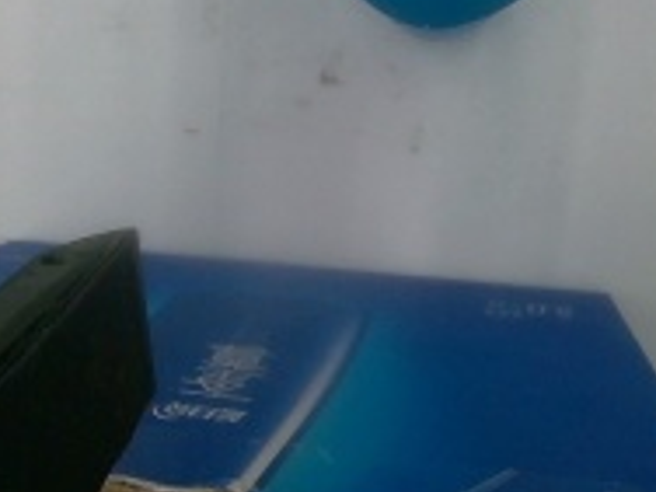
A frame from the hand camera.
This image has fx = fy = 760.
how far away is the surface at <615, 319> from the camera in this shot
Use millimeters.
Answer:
268 mm.
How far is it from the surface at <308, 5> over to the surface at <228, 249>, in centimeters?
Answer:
10.2 cm.
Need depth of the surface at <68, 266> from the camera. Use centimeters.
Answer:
8.9 cm.
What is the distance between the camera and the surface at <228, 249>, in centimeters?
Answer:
31.5 cm.
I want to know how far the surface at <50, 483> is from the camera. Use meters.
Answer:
0.077 m.
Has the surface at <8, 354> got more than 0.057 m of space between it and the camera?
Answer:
Yes.
